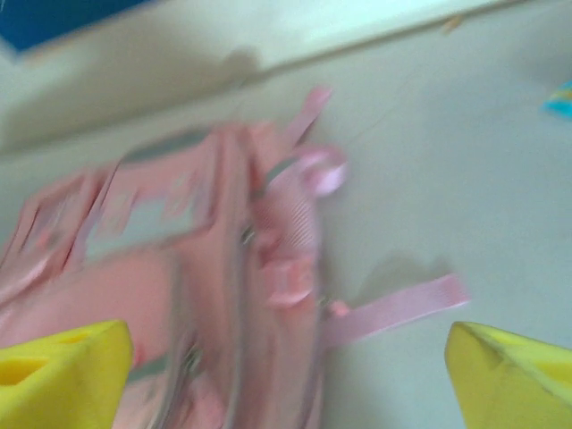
how far till the fingertips are even with the pink strap at pixel (393, 308)
(A) 22.7 centimeters (B) 16.0 centimeters
=> B
Find the left/right offset of the pink strap at pixel (393, 308) relative to the tips of the gripper.
(A) left 9.0 centimeters (B) right 9.0 centimeters
=> B
